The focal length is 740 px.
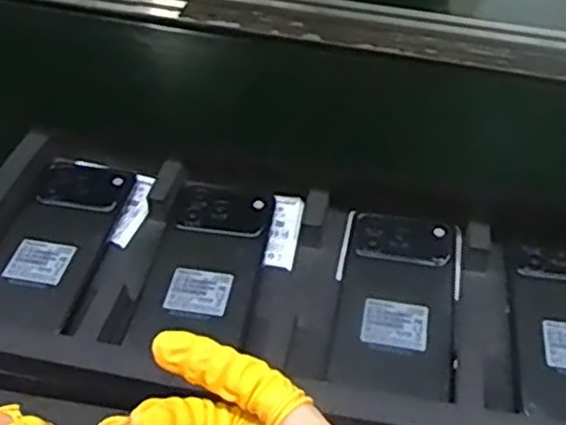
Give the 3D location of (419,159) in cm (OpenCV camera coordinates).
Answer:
(16.6, -6.4, 89.7)

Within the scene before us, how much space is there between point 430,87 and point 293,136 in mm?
170

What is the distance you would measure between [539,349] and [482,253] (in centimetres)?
7.6

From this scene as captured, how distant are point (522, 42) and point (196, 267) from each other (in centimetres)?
53.2

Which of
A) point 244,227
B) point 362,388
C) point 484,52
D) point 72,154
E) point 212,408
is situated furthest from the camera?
point 484,52

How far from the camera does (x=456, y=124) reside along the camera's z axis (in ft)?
2.879

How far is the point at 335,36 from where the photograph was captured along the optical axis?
0.864 meters

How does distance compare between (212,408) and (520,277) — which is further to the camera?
(520,277)

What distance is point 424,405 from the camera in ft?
1.382

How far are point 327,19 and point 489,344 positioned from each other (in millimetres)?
533

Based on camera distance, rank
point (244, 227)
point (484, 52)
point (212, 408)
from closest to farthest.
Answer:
point (212, 408)
point (244, 227)
point (484, 52)

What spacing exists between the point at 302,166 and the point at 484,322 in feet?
1.459

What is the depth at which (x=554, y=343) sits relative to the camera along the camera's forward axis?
0.464 m

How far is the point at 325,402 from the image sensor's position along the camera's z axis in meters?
0.419

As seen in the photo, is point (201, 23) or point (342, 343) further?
point (201, 23)

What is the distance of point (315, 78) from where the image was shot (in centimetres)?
86.2

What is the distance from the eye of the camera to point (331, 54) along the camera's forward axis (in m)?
0.857

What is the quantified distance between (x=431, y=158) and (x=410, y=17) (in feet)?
0.566

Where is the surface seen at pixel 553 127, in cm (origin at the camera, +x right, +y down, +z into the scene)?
(31.4, -9.8, 86.1)

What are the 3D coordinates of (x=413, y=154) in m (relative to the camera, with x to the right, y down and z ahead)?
(0.157, -0.070, 0.895)

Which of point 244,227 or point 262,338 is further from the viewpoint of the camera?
point 244,227

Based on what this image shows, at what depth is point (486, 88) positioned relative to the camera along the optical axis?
33.93 inches

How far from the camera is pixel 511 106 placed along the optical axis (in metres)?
0.864
